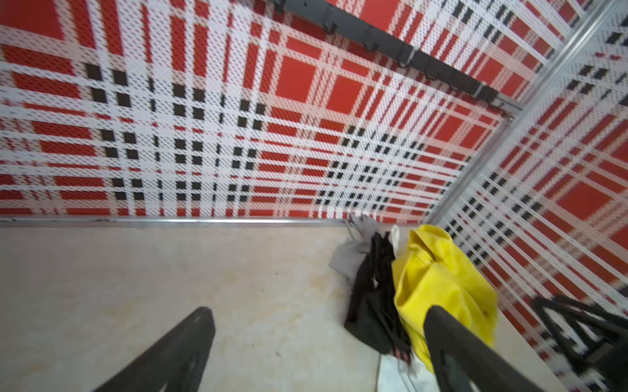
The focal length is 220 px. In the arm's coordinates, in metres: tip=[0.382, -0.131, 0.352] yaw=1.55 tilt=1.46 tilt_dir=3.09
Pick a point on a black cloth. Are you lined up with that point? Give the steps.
Black cloth: pixel (374, 321)
Spot straight below the gripper: below the image
Offset right in the image ≈ 0.199 m
Offset up in the image ≈ 0.167 m
Image right, in the arm's axes = (cos(yaw), sin(yaw)) = (cos(1.55), sin(1.55)) = (0.021, 1.000)
Image up, in the arm's axes = (-sin(yaw), cos(yaw)) = (-1.000, 0.021)
Move = offset right * image right + offset up * image up = 0.199 * (0.021, 1.000) + 0.167 * (-1.000, 0.021) = (-0.163, 0.203) m
New position = tip + move = (0.382, -0.131) + (-0.163, 0.203) = (0.219, 0.072) m
Distance to move = sqrt((-0.163)^2 + 0.203^2) = 0.260 m
Lined up (within 0.02 m)? 0.260 >= 0.02, so no
